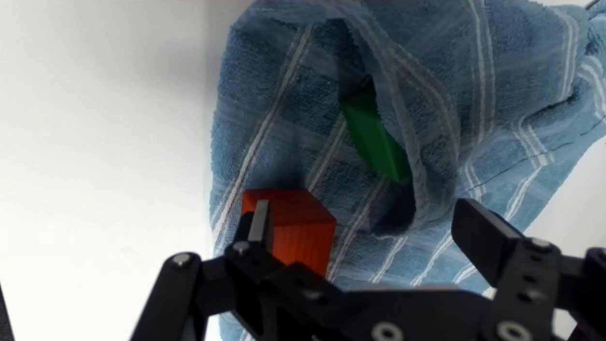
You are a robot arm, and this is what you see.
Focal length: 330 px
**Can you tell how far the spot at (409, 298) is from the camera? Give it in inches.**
3.4 inches

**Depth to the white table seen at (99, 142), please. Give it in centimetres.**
19.0 centimetres

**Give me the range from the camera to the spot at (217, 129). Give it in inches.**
7.9 inches

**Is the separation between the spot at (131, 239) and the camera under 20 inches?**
yes

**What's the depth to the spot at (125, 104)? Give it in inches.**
7.4 inches

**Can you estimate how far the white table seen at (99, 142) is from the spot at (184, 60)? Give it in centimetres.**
6.9 centimetres

